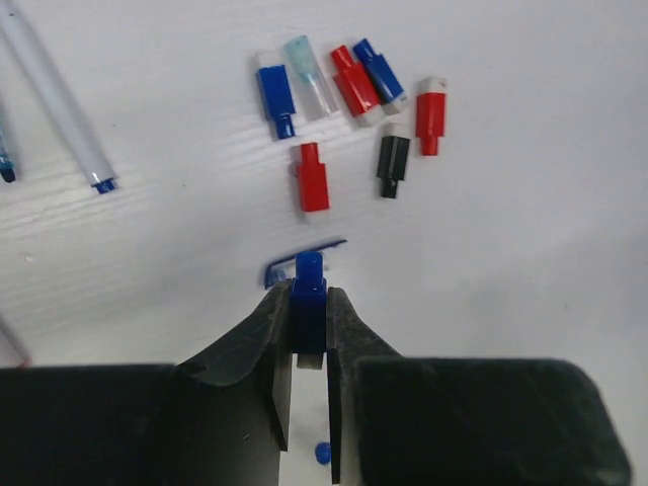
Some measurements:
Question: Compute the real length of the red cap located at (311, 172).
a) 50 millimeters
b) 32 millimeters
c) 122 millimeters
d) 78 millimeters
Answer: b)

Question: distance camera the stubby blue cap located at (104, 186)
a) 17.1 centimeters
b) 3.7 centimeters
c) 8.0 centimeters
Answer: a)

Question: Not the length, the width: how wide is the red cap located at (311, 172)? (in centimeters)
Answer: 1.4 centimeters.

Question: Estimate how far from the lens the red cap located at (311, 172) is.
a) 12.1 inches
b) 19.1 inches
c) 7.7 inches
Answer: c)

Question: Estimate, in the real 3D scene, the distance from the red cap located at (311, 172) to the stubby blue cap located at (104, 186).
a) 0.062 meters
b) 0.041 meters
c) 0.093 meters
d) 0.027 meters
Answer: c)

